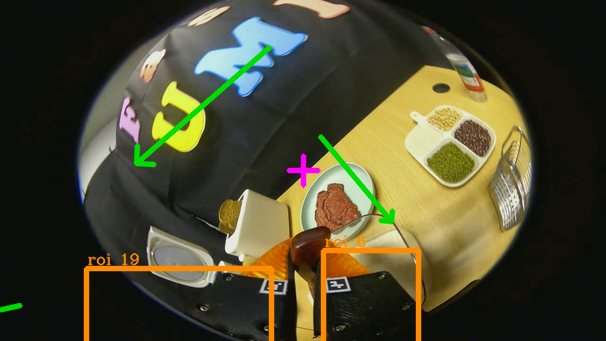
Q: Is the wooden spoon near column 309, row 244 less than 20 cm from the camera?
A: yes
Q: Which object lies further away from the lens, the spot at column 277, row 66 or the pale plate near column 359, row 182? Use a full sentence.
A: Between the pale plate near column 359, row 182 and the spot at column 277, row 66, the one that lies farther from the camera is the spot at column 277, row 66.
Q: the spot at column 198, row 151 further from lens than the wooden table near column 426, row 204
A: yes
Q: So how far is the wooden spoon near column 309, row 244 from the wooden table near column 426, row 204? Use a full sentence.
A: From the wooden spoon near column 309, row 244 to the wooden table near column 426, row 204 it is 20.5 cm.
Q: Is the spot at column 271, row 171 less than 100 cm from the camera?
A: yes
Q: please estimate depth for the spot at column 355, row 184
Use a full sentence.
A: From the viewpoint of this photo, the spot at column 355, row 184 is 32.0 cm away.
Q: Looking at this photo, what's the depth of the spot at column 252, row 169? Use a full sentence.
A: The spot at column 252, row 169 is at a depth of 60.1 cm.
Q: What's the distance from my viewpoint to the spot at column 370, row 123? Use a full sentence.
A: Looking through the camera, the spot at column 370, row 123 is about 38.9 cm away.
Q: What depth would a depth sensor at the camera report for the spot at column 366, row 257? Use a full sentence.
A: The range from the camera to the spot at column 366, row 257 is 20.0 cm.
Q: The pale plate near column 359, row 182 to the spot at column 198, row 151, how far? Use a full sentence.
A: The segment joining the pale plate near column 359, row 182 and the spot at column 198, row 151 has a length of 61.7 cm.
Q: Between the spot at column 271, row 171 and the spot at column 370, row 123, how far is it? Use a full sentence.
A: Taking depth into account, the spot at column 370, row 123 and the spot at column 271, row 171 are 42.1 cm apart.
